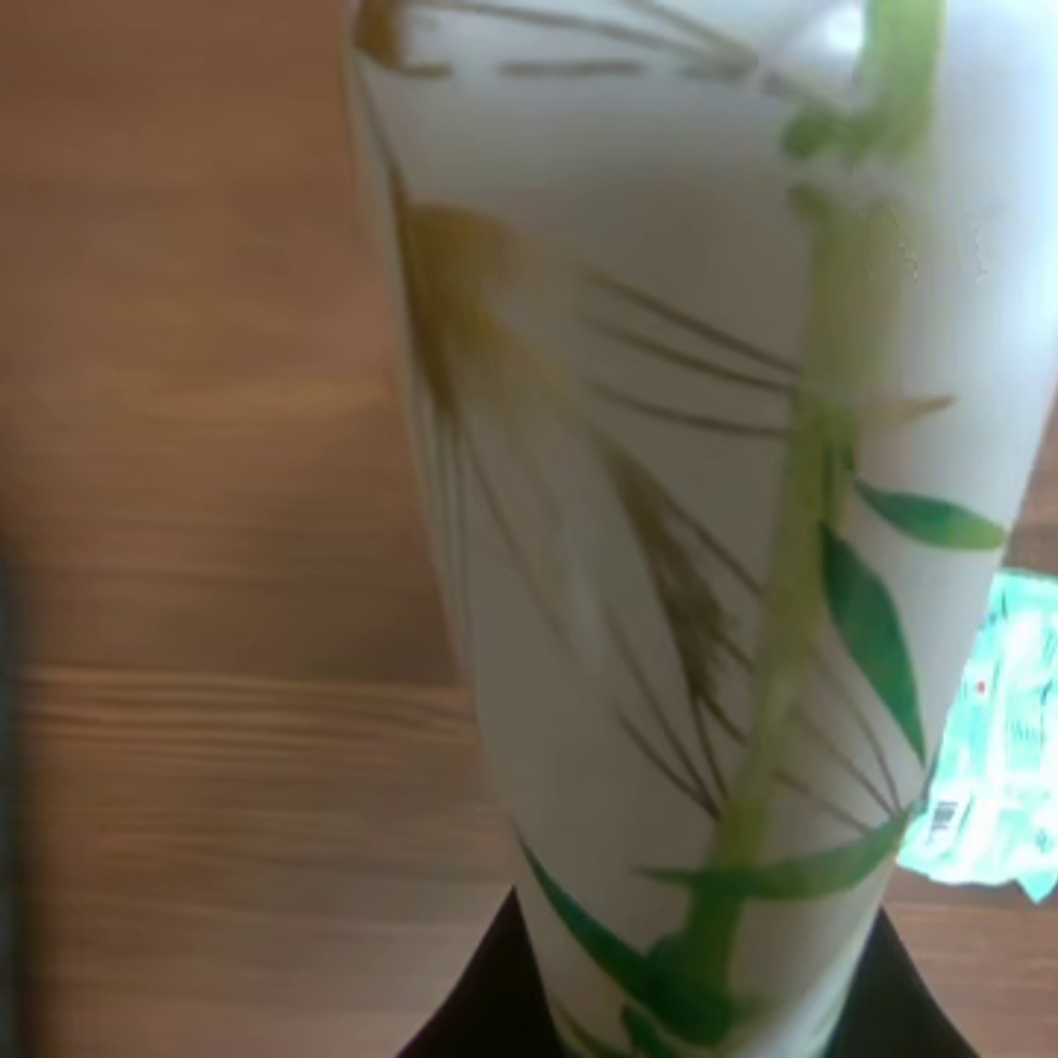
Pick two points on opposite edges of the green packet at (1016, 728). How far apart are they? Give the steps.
Physical size ≈ 12.6 cm
Edges: (976, 882), (1055, 581)
Size in pixels = √((1055 − 976)² + (882 − 581)²) = 311 px
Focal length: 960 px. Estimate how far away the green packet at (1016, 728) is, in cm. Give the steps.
Distance from the camera = focal length × physical size ÷ size in pixels = 960 × 12.6 ÷ 311 = 38.9 cm
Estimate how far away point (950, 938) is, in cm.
40.4
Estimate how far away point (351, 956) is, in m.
0.392
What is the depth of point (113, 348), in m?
0.387
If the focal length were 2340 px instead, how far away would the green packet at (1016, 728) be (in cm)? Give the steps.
Distance from the camera = focal length × physical size ÷ size in pixels = 2340 × 12.6 ÷ 311 = 94.8 cm
